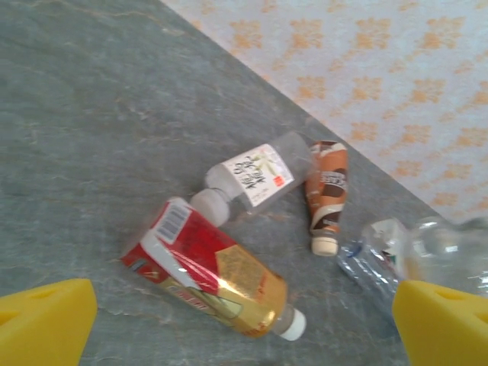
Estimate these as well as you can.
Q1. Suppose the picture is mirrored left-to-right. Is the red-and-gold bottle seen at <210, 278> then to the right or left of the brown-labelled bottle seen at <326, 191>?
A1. right

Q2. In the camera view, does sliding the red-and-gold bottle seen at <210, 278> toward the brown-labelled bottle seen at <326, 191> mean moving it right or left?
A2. right

